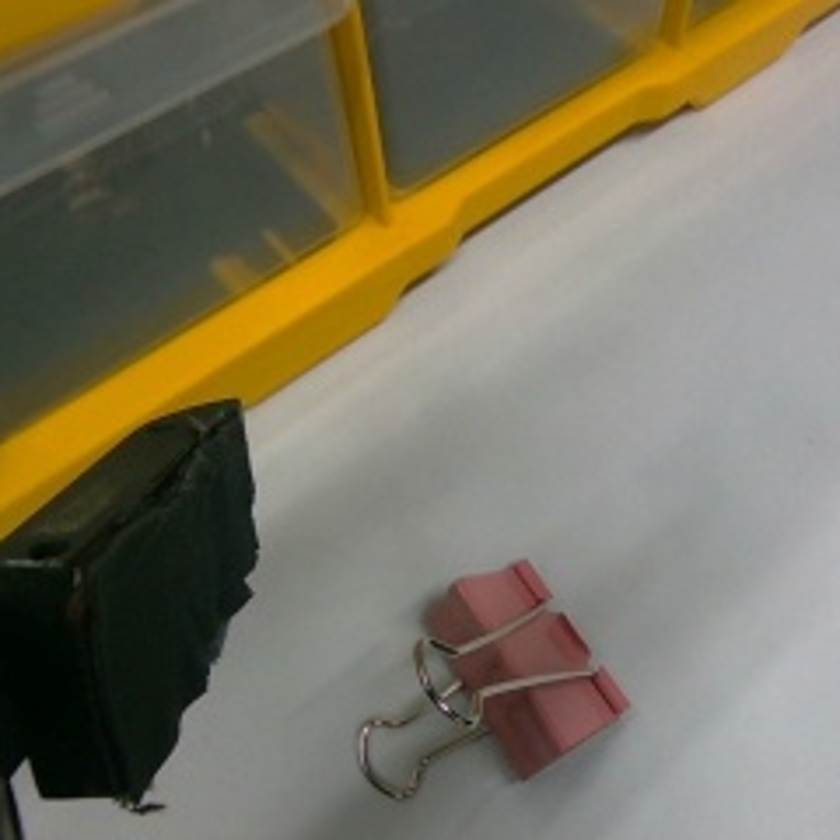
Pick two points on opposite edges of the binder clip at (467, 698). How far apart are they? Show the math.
True size ≈ 5.6 cm
Opposite edges: (366, 770), (572, 625)
Apparent size = √((572 − 366)² + (770 − 625)²) = 252 px
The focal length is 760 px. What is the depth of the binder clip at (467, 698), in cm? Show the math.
Distance = focal length × true size ÷ apparent size = 760 × 5.6 ÷ 252 = 16.9 cm
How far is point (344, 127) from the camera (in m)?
0.184
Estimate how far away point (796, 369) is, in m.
0.219
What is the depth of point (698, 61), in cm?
25.0
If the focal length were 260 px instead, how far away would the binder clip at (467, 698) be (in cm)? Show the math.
Distance = focal length × true size ÷ apparent size = 260 × 5.6 ÷ 252 = 5.8 cm
